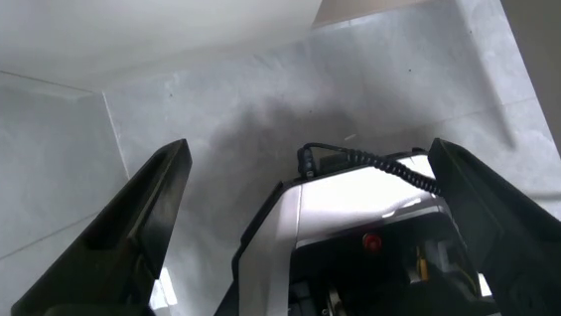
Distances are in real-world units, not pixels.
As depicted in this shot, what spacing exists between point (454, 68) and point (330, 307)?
0.582 metres

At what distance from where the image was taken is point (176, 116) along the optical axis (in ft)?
2.294

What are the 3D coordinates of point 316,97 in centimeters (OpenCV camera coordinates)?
(7.8, -13.1, 71.1)

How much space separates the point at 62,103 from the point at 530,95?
0.974 m

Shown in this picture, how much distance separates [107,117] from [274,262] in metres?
0.470

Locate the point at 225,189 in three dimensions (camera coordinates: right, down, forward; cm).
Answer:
(-12.2, 7.0, 72.8)

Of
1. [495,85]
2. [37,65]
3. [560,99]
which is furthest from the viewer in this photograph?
[495,85]

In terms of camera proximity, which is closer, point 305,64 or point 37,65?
point 37,65

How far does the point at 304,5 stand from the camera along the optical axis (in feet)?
1.466

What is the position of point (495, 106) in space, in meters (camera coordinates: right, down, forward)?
(0.504, -0.120, 0.742)

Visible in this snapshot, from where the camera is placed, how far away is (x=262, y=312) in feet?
1.659

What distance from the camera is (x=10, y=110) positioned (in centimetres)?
42.3

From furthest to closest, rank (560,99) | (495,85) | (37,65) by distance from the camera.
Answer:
(495,85)
(560,99)
(37,65)

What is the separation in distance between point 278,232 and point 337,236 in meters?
0.095

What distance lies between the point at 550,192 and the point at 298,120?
25.67 inches

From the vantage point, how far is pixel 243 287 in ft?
1.693

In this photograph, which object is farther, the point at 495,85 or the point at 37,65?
the point at 495,85

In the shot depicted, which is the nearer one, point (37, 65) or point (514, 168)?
point (37, 65)

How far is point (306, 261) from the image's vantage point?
0.522 metres

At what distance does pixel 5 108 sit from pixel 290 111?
1.562 feet

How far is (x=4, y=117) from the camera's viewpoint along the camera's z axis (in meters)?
0.410

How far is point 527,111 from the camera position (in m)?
0.748

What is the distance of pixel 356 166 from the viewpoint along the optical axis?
1.617ft
